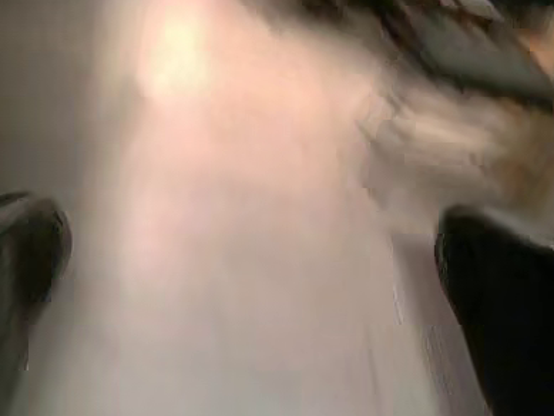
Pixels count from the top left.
Guess how far the spot at (453, 218) is from the lens.
1) 10.4 centimetres
2) 18.0 centimetres
3) 31.2 centimetres
Answer:
1) 10.4 centimetres
need distance the spot at (497, 242) to the spot at (453, 218)
(in centimeters)
Answer:
1.6 centimetres
Tell me how far into the scene the spot at (531, 295) sits, measured from the camera.
1) 8.0 centimetres
2) 5.0 centimetres
Answer:
1) 8.0 centimetres
Report the depth value at the spot at (510, 278).
1) 8.5 centimetres
2) 16.0 centimetres
3) 4.5 centimetres
Answer:
1) 8.5 centimetres
What depth would a depth sensor at the camera report for the spot at (544, 288)?
1) 3.7 centimetres
2) 16.5 centimetres
3) 7.8 centimetres
Answer:
3) 7.8 centimetres
Checking: how far is the spot at (497, 242) from my camera right now?
1) 32.5 centimetres
2) 16.9 centimetres
3) 8.8 centimetres
Answer:
3) 8.8 centimetres
